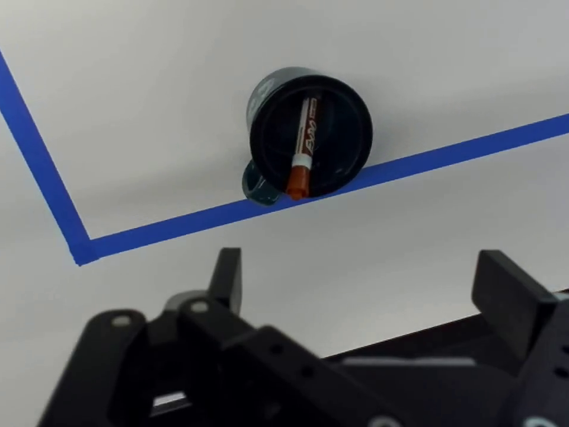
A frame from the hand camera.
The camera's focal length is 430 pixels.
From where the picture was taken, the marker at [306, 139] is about 0.378 m away.
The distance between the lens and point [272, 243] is 0.508 m.
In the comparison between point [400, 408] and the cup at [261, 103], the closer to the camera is point [400, 408].
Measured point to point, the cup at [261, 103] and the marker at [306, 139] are 0.053 m apart.
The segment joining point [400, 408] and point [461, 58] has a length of 0.448 m.
